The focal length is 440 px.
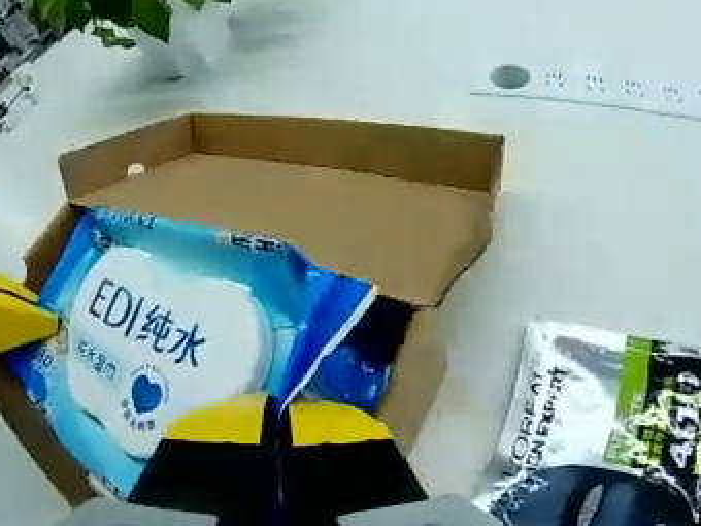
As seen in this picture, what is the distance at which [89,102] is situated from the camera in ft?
2.17

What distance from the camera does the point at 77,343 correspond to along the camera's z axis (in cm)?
15.4

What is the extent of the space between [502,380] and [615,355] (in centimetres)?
7.0

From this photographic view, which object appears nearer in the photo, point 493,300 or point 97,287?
point 97,287

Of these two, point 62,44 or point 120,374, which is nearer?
point 120,374

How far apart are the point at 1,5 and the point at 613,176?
692.1 cm

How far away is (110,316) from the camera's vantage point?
0.15m

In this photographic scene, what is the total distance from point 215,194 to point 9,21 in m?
6.33

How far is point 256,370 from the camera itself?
12.2 centimetres

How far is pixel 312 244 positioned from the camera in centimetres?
22.2

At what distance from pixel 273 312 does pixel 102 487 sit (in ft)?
0.48

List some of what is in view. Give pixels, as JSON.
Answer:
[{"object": "dark sachet", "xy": [621, 436]}]

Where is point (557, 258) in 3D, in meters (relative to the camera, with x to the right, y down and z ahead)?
(0.136, 0.001, 0.262)

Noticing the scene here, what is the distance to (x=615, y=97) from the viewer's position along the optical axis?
0.32 meters

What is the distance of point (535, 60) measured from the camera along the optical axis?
380mm

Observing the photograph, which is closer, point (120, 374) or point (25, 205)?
point (120, 374)

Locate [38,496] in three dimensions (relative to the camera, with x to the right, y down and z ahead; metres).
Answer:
(-0.227, 0.195, 0.238)

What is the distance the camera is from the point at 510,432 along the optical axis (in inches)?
8.27
